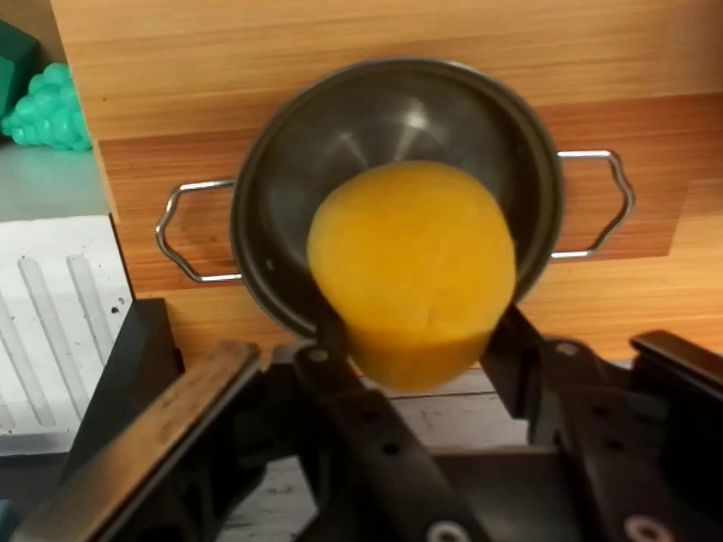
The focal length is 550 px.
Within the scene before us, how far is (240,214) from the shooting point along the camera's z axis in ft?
0.580

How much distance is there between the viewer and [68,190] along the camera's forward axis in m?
0.217

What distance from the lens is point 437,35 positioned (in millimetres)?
169

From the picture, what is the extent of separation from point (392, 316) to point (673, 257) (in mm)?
128

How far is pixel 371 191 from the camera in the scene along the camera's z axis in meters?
0.151

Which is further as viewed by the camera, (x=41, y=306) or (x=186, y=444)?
(x=41, y=306)

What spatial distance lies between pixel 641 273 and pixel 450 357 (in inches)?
4.25

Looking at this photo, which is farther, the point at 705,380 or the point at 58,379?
the point at 58,379

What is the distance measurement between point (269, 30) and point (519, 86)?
0.080m

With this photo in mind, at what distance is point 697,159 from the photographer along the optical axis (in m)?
0.193

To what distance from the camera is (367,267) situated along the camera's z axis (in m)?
0.145

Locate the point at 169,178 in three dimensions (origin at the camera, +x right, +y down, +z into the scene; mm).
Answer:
(-67, -32, 188)

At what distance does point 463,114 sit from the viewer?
0.170 meters

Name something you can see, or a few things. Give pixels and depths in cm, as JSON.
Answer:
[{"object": "small pot", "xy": [387, 117], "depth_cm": 17.6}, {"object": "yellow toy", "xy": [413, 264], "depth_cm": 14.3}]

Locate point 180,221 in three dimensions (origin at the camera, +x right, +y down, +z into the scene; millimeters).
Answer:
(-66, -18, 197)

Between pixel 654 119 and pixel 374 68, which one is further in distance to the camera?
pixel 654 119

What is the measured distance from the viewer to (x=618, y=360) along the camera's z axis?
23.8cm

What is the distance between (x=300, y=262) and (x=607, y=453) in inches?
5.23
